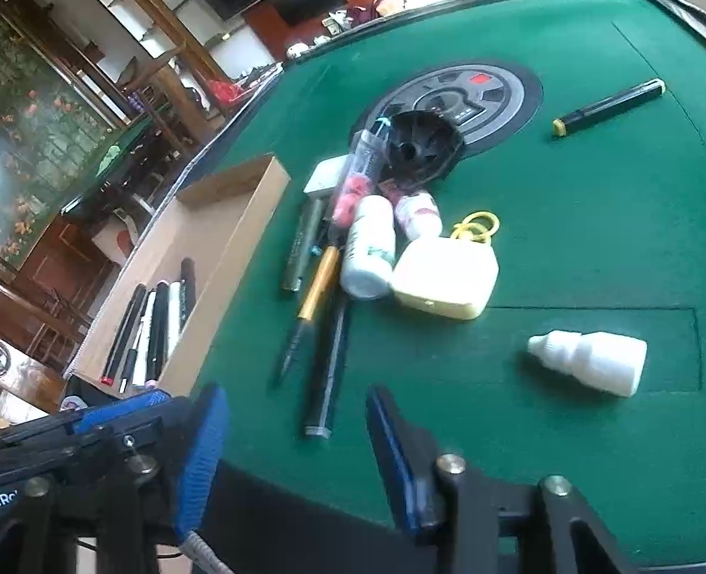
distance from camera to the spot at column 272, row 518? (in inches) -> Approx. 6.7 inches.
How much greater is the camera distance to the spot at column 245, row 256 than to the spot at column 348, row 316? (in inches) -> Approx. 3.5 inches.
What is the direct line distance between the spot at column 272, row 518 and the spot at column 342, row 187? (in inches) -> Approx. 9.0 inches.
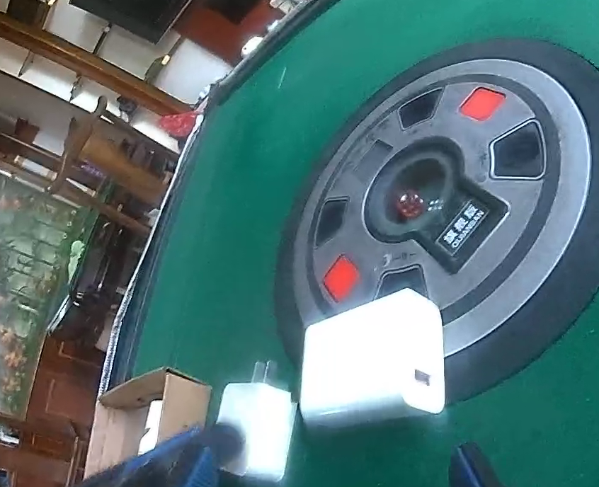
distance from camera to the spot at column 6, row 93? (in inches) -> Approx. 104.1 inches.
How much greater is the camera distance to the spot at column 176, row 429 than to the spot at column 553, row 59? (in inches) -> Approx. 3.0 inches.
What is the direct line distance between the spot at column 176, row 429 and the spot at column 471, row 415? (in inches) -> Approx. 7.6 inches.
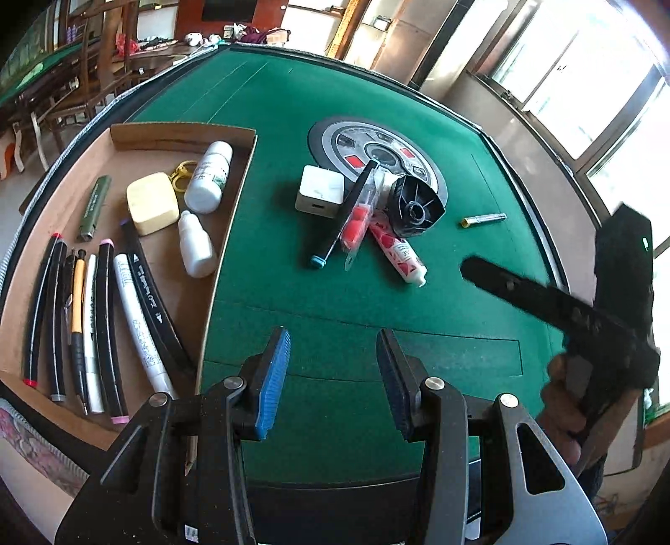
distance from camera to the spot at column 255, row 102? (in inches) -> Approx. 12.7 inches.
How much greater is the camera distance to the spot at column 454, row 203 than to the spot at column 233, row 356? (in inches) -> Approx. 7.1 inches.
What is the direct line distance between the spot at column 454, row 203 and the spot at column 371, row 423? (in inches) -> Approx. 12.5 inches.
